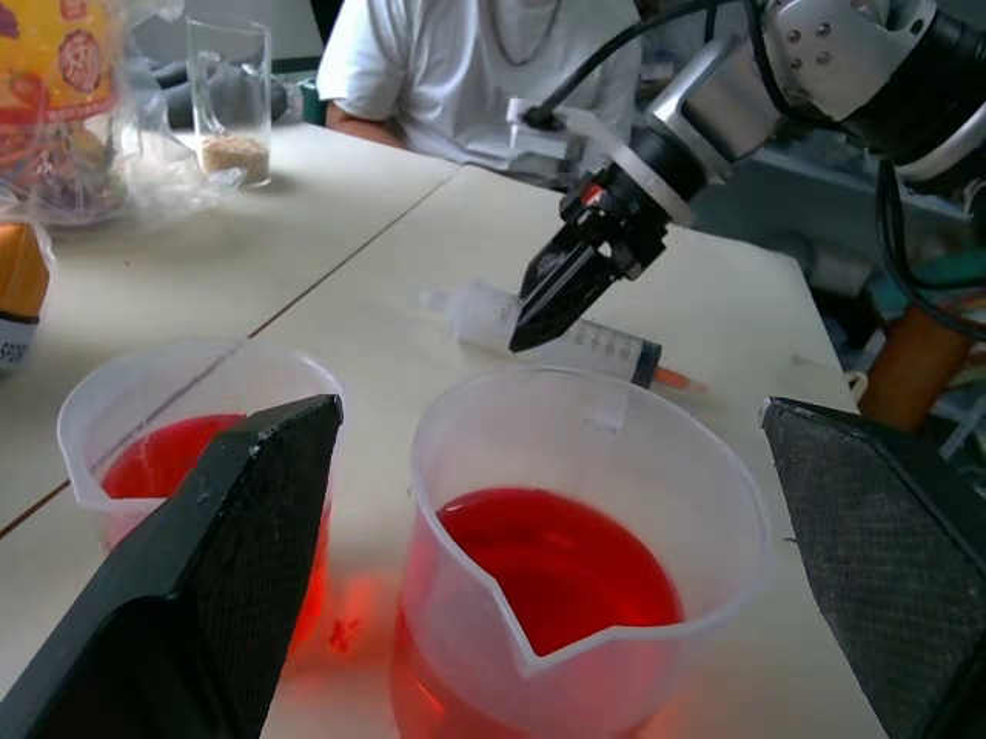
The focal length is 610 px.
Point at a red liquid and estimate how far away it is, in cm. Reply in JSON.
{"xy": [151, 468], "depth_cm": 18.9}
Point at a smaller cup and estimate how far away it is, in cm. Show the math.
Location: (227, 50)
Edges: (193, 100), (270, 100)
Size in pixels = 270 - 193 = 77 px
Physical size ~ 5.9 cm
Distance from the camera = focal length * physical size / size in pixels = 610 * 5.9 / 77 = 46.7 cm
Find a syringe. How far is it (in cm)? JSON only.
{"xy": [481, 311], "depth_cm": 36.0}
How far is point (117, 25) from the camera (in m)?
0.374
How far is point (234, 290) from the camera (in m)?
0.385
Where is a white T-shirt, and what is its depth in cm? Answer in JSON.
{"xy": [419, 65], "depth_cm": 88.7}
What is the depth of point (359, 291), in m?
0.412
